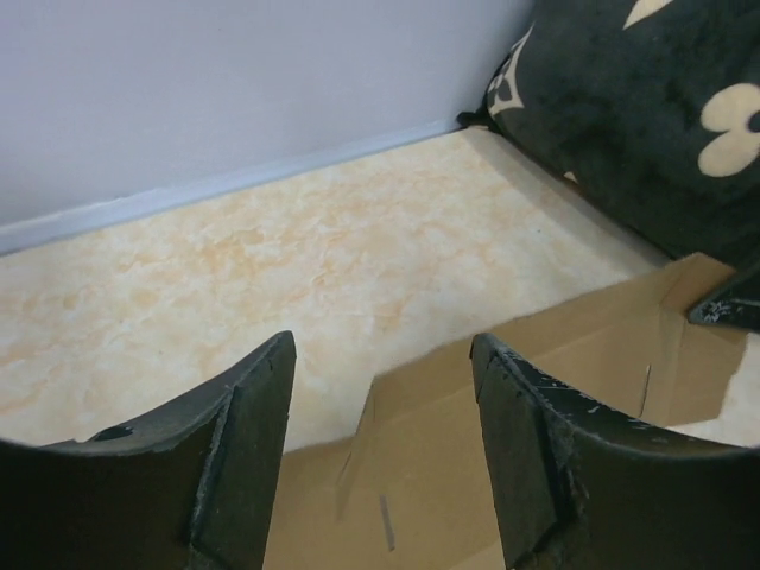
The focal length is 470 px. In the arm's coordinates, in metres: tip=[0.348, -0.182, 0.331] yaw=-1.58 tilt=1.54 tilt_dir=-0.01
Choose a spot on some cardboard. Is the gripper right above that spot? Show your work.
Cardboard: at (394, 498)
Spot straight below the gripper: (363, 516)
Error right in the picture ≈ 0.023 m
Error up in the picture ≈ 0.011 m
Picture right, in the arm's axes = (cos(yaw), sin(yaw)) = (cos(-1.58), sin(-1.58)) = (-0.009, -1.000)
Picture up, in the arm's axes = (-sin(yaw), cos(yaw)) = (1.000, -0.009)
Move = error right · picture right + error up · picture up = 0.023 · (-0.009, -1.000) + 0.011 · (1.000, -0.009) = (0.011, -0.023) m
New position = tip + move = (0.348, -0.182) + (0.011, -0.023) = (0.359, -0.205) m
Distance to move = √(0.011² + (-0.023)²) = 0.025 m
Lined up (within 0.02 m)? 0.025 ≥ 0.02, so no
